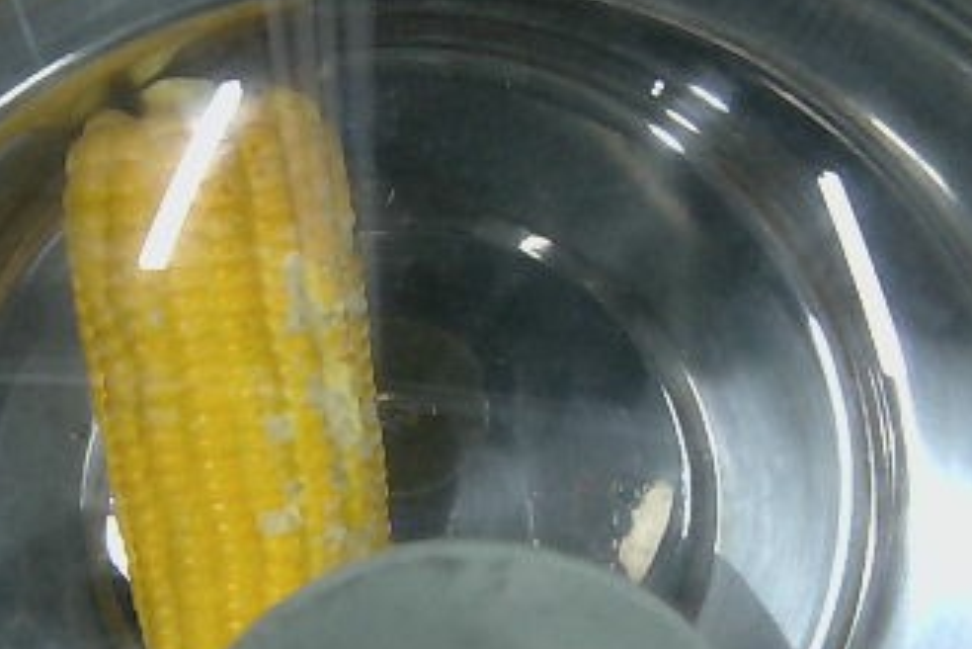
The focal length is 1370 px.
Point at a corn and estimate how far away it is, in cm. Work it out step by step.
Location: (214, 268)
Endpoints: (97, 412), (368, 366)
Size in pixels = sqrt((368 - 97)**2 + (412 - 366)**2) = 275 px
True size ~ 4.7 cm
Distance from the camera = focal length * true size / size in pixels = 1370 * 4.7 / 275 = 23.4 cm
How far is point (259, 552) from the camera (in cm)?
23.5
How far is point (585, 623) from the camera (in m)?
0.159
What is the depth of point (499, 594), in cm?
16.0
